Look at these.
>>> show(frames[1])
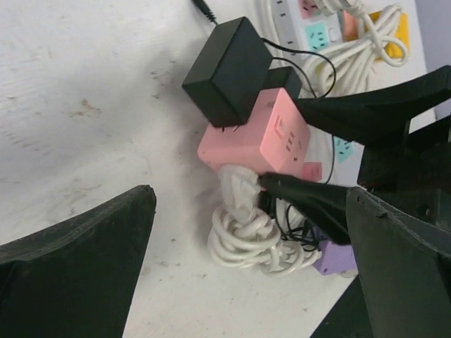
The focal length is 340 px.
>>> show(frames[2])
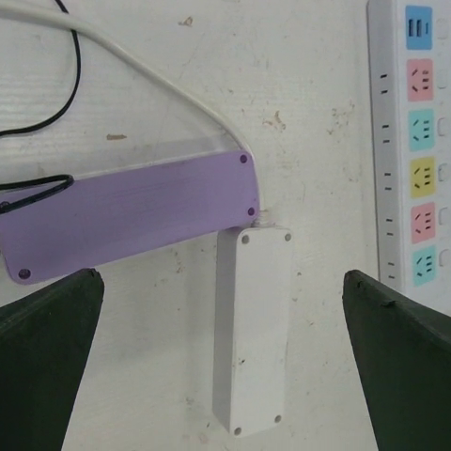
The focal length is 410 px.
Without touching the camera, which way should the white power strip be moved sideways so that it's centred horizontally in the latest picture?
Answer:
Left
